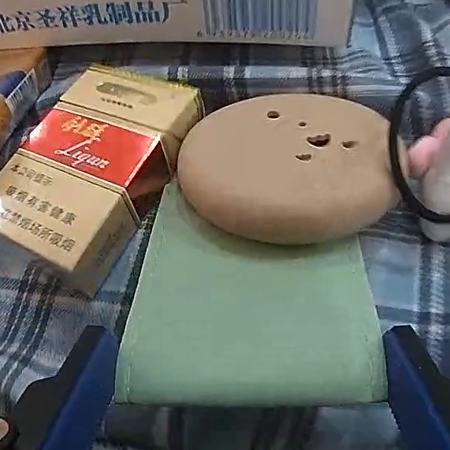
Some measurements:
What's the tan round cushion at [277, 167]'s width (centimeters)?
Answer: 7.3
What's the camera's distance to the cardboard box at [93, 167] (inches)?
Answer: 6.5
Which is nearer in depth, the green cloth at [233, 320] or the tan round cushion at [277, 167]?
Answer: green cloth
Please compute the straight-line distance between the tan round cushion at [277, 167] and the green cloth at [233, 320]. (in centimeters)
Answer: 5.7
